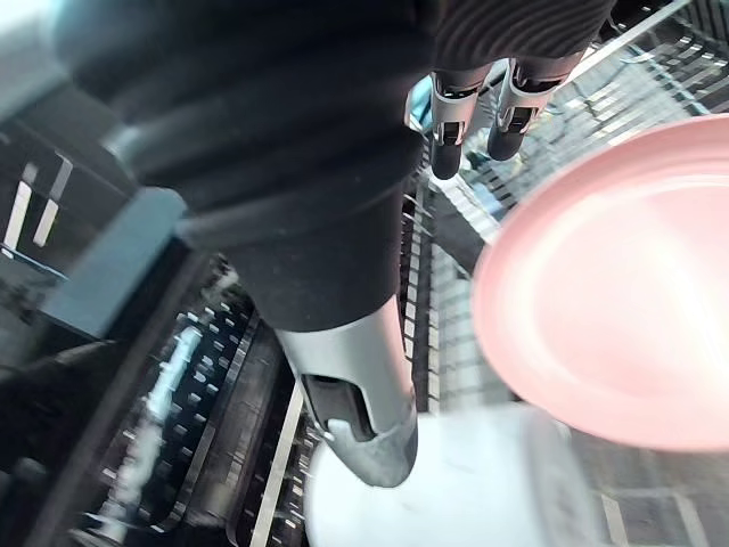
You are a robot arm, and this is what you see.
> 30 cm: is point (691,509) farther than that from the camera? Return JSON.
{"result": false}
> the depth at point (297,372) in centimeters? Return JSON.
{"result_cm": 6.0}
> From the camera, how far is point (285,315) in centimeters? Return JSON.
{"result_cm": 5.2}
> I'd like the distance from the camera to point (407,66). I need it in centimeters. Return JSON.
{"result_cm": 4.9}
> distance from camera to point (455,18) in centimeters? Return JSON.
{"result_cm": 7.0}
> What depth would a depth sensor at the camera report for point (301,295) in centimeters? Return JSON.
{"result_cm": 5.0}
